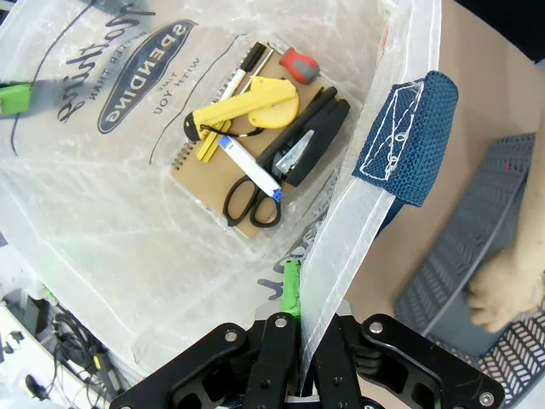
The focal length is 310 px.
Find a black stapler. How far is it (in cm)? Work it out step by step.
Position in the image: (306, 141)
Endpoints: (278, 170), (344, 99)
Apparent size = sqrt((344 - 278)^2 + (170 - 99)^2) = 97 px
Physical size: about 7.8 cm
Distance from the camera = focal length * physical size / apparent size = 310 * 7.8 / 97 = 24.9 cm
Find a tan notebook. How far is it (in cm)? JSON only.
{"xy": [213, 170], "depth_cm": 28.2}
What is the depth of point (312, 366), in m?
0.089
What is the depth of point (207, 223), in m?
0.285
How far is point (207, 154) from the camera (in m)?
0.273
